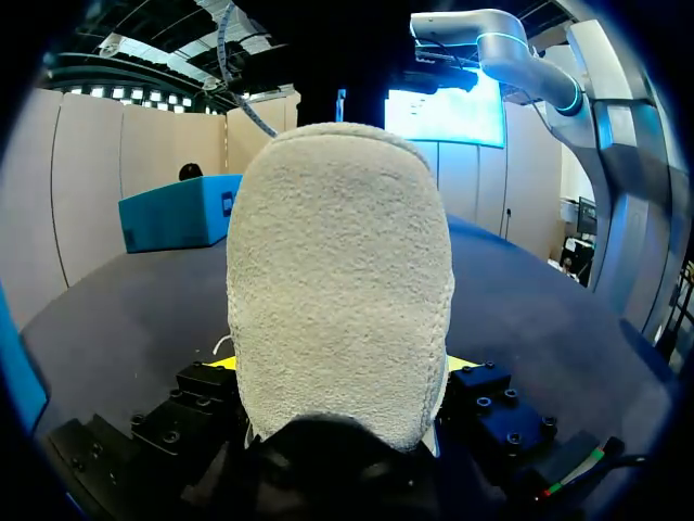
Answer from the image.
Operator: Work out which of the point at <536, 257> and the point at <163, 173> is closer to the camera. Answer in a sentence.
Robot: Comparing the point at <536, 257> and the point at <163, 173>, the smaller distance from the camera belongs to the point at <536, 257>.
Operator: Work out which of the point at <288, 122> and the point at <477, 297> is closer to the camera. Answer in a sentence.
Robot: Comparing the point at <288, 122> and the point at <477, 297>, the smaller distance from the camera belongs to the point at <477, 297>.
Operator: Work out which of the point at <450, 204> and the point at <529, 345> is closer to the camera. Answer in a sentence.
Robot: Comparing the point at <450, 204> and the point at <529, 345>, the smaller distance from the camera belongs to the point at <529, 345>.
